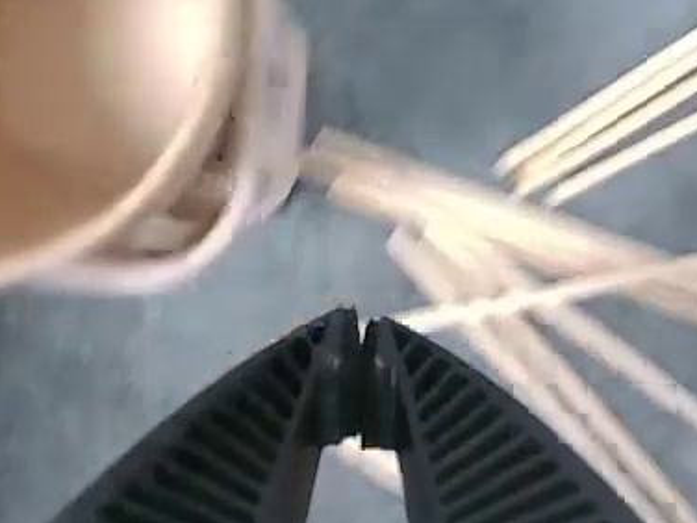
(1) How far does the camera sit from the wooden chopsticks at (x=558, y=238) (inches)? Reply in plain English.
Solution: In this image, the depth of the wooden chopsticks at (x=558, y=238) is roughly 11.2 inches.
(2) Tell me the distance from the viewpoint to the surface at (x=104, y=394). (in inches) Reply in plain English.
Solution: The surface at (x=104, y=394) has a depth from the camera of 11.5 inches.
(3) What's the camera depth reading for the surface at (x=308, y=280) (inches)? Reply in plain English.
Solution: The estimated depth of the surface at (x=308, y=280) from the camera is 11.4 inches.
(4) What depth does the camera see the surface at (x=542, y=186) at (inches)? Reply in plain English.
Solution: By my estimate, the surface at (x=542, y=186) is 11.2 inches from the camera.
(5) Checking: how far is the surface at (x=206, y=331) from my camera right now (inches)? Reply in plain English.
Solution: The estimated depth of the surface at (x=206, y=331) from the camera is 11.4 inches.
(6) How far is the surface at (x=106, y=395) from the wooden chopsticks at (x=558, y=238) (inches)? Reply in plain English.
Solution: The estimated distance from the wooden chopsticks at (x=558, y=238) to the surface at (x=106, y=395) is 6.3 inches.
